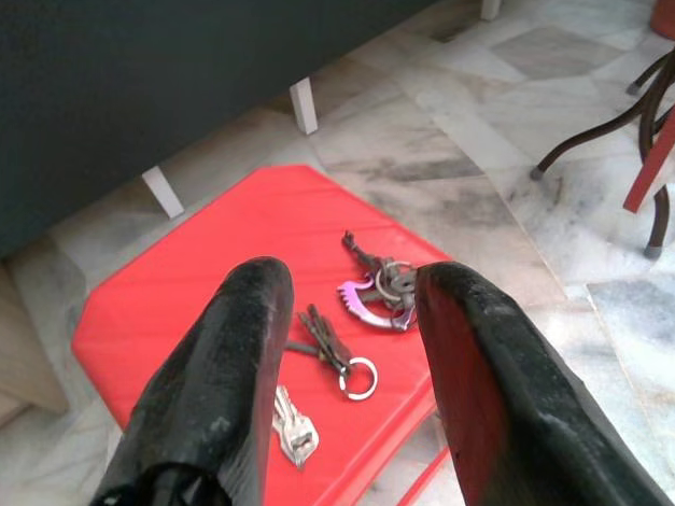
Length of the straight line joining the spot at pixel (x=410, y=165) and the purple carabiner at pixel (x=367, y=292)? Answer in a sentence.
I get 73 centimetres.
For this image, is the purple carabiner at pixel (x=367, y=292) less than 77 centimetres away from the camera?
yes
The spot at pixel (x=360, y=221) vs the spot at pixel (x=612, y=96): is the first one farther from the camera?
no
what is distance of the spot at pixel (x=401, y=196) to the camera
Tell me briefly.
Close to 95 centimetres.
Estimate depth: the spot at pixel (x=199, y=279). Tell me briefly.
Estimated at 36 centimetres.
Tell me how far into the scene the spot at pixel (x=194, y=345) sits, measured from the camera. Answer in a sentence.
The camera is 6 centimetres from the spot at pixel (x=194, y=345).
